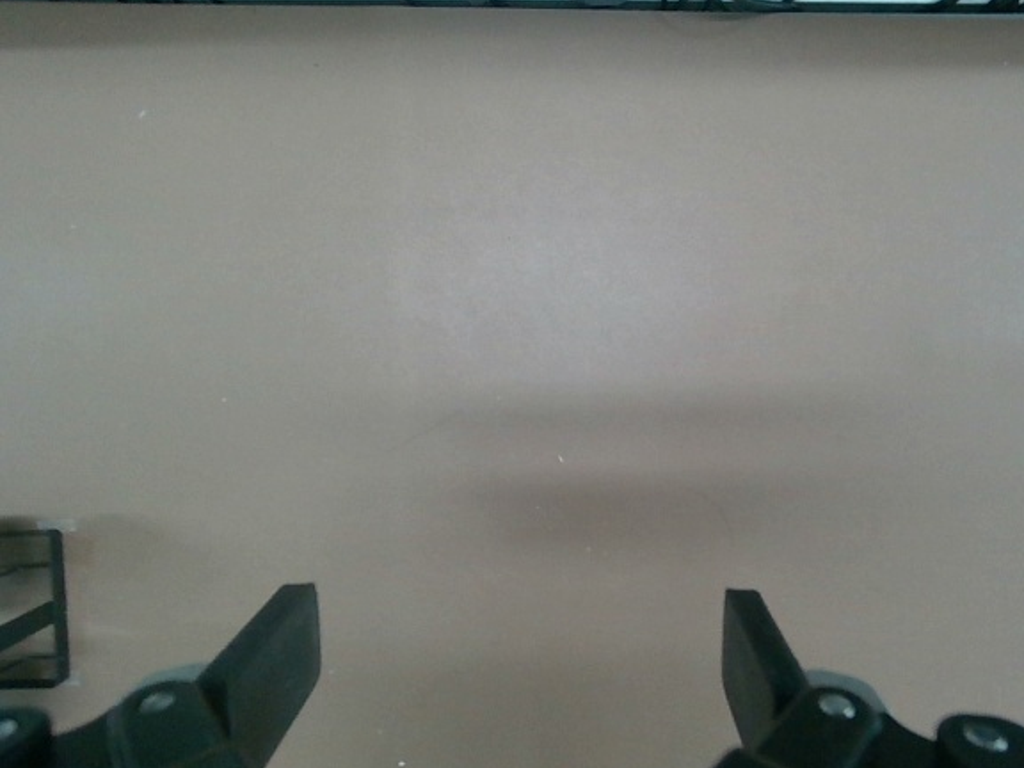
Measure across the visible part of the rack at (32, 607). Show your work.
Real size ≈ 14.1 cm
Edge pixels: (35, 521), (35, 688)
Apparent size = 688 − 521 = 167 px
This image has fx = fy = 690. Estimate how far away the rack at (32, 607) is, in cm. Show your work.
Distance = focal length × real size ÷ apparent size = 690 × 14.1 ÷ 167 = 58.3 cm
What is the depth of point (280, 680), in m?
0.129
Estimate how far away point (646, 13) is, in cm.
56.4
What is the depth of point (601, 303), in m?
0.572
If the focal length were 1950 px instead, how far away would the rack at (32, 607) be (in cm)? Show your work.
Distance = focal length × real size ÷ apparent size = 1950 × 14.1 ÷ 167 = 164.6 cm
